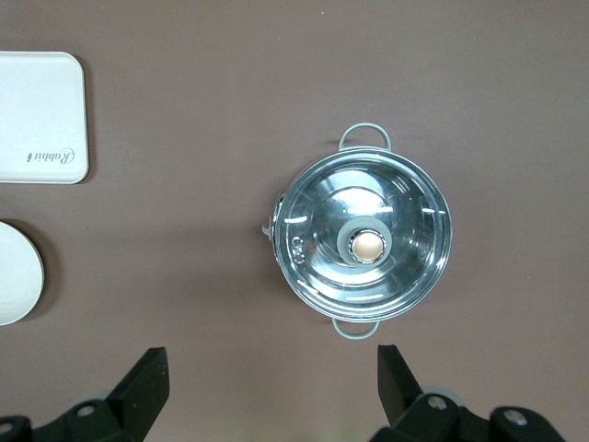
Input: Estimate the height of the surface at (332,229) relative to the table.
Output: 4.3 centimetres
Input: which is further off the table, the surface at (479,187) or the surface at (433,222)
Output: The surface at (433,222)
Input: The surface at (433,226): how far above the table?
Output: 9.7 centimetres
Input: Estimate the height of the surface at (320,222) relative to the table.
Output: 3.8 centimetres
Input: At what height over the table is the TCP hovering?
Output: 46.1 centimetres
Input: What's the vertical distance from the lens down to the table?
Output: 61.5 centimetres
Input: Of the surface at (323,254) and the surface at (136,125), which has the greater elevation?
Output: The surface at (323,254)
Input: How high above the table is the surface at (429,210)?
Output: 9.6 centimetres
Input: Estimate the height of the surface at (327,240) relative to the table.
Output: 4.8 centimetres
